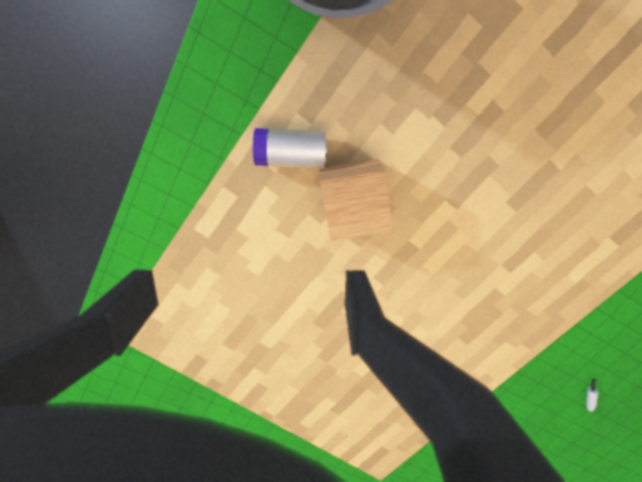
**Tell me whether the cube at 355,200 is closer to the camera than the plug at 592,396. Yes or no?**
yes

**How far is it from the cube at 355,200 over to the battery at 289,148?**
~5.7 centimetres

**Checking: how far is the battery at 289,148 from my camera right now?**
~24.4 centimetres

**For this image, is the point at 92,178 less than 60 centimetres away from the camera? Yes or no?**
no

**Depth estimate for the point at 271,198, please.**
~28.5 centimetres

